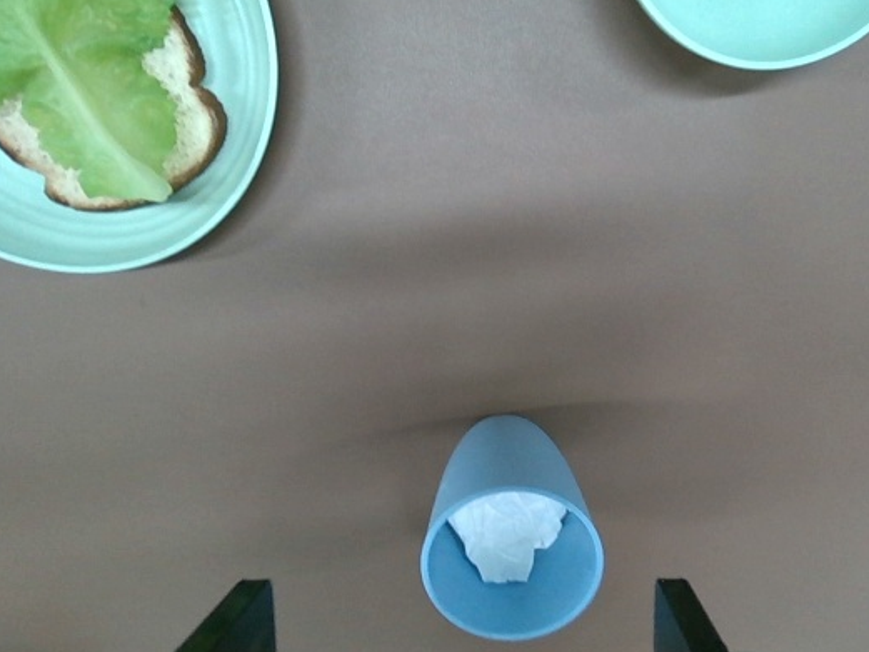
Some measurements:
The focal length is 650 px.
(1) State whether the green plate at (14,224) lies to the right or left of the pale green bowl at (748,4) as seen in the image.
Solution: left
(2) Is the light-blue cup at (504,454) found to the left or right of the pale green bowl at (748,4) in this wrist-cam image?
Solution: left
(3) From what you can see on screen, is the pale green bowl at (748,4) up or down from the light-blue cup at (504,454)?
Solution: up
